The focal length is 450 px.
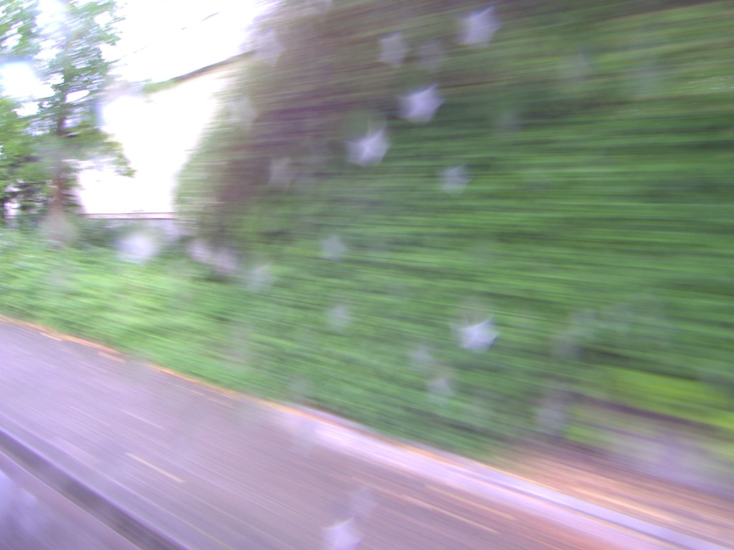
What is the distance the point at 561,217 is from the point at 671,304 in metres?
0.85

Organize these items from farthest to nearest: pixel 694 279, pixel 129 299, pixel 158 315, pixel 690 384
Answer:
1. pixel 129 299
2. pixel 158 315
3. pixel 690 384
4. pixel 694 279

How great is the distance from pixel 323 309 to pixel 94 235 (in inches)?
440

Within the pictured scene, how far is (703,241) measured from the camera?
9.27ft

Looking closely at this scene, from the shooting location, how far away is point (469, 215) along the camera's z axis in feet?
11.6

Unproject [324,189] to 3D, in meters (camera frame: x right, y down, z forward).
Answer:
(-0.42, -0.80, 4.45)

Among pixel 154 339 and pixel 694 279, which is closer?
pixel 694 279

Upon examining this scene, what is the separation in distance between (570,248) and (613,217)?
1.11 ft

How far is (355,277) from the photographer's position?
4078 mm

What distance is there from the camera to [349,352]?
405cm

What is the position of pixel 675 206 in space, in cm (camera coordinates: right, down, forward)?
(194, -42, 290)

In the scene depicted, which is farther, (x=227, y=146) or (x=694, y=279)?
(x=227, y=146)

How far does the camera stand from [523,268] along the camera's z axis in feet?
11.0

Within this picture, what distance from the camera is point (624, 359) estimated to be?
10.5ft

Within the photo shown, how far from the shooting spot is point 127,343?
18.8ft

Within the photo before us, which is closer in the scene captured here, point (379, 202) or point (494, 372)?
point (494, 372)

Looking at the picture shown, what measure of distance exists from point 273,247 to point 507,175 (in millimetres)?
2824

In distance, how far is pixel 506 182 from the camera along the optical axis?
330 cm

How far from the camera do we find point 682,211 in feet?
9.41

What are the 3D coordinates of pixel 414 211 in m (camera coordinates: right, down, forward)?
(0.39, -0.49, 3.68)

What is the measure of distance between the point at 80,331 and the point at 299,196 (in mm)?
4062

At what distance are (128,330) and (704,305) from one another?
6003 millimetres

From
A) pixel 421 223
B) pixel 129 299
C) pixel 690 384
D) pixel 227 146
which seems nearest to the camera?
pixel 690 384
